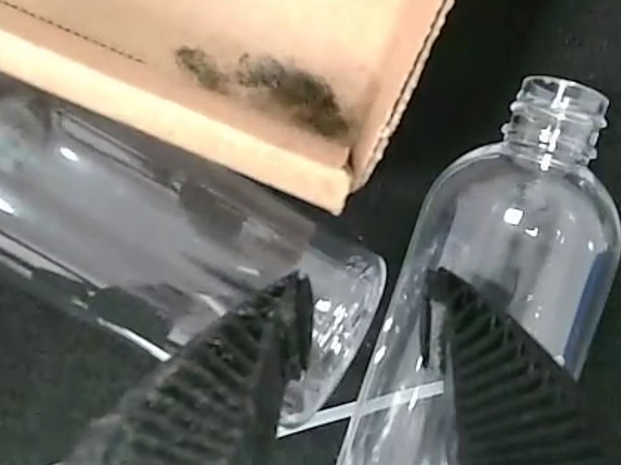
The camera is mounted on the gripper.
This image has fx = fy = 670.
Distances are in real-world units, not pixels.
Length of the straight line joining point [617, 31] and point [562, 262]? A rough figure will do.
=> 6 cm
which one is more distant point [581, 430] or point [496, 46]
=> point [496, 46]
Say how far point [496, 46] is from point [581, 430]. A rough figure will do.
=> 9 cm
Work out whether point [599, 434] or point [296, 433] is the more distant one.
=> point [296, 433]
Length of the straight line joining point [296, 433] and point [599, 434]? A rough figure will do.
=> 9 cm
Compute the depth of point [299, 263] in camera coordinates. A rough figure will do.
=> 14 cm
